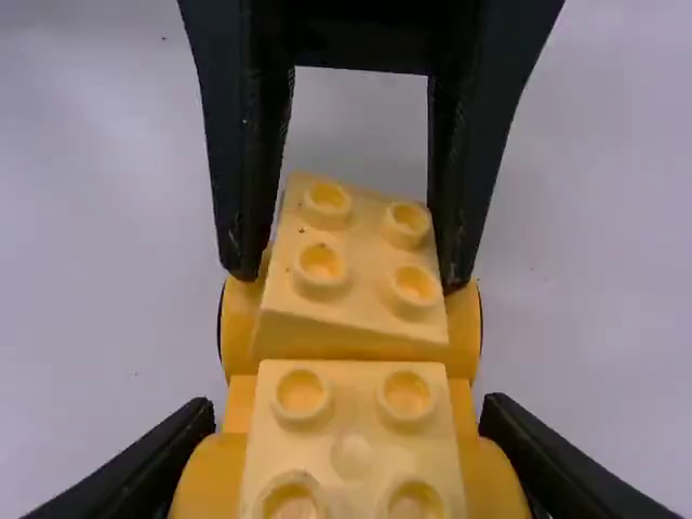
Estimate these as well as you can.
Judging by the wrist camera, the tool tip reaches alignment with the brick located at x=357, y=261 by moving up.
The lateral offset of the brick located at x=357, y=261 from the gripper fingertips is 1 millimeter right.
